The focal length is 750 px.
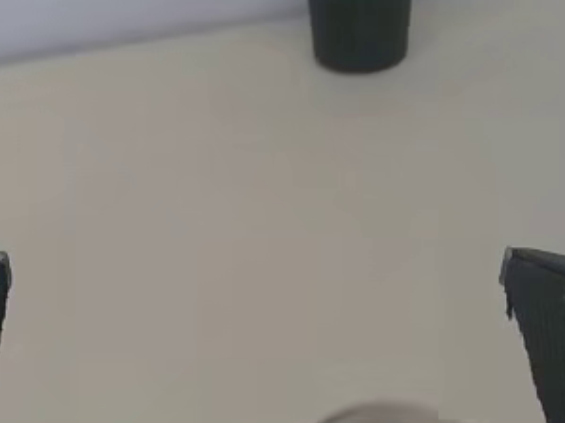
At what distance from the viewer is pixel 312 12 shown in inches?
19.87

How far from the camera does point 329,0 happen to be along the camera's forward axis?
1.595ft

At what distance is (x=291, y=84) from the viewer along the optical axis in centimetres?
50.2

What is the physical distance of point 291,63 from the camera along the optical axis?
524mm

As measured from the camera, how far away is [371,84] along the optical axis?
0.490 meters
